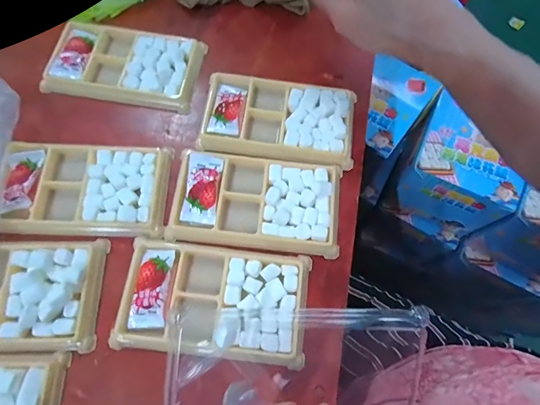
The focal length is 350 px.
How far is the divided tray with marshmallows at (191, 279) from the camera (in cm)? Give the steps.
Edge pixels: (124, 285), (305, 305)
Physical size ≈ 13.4 cm
Apparent size = √((305 - 124)² + (305 - 285)²) = 182 px
Depth = focal length × physical size / apparent size = 350 × 13.4 / 182 = 25.8 cm
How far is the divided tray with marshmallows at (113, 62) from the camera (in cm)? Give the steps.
Edge pixels: (50, 56), (197, 78)
Physical size ≈ 13.9 cm
Apparent size = √((197 - 50)² + (78 - 56)²) = 149 px
Depth = focal length × physical size / apparent size = 350 × 13.9 / 149 = 32.7 cm
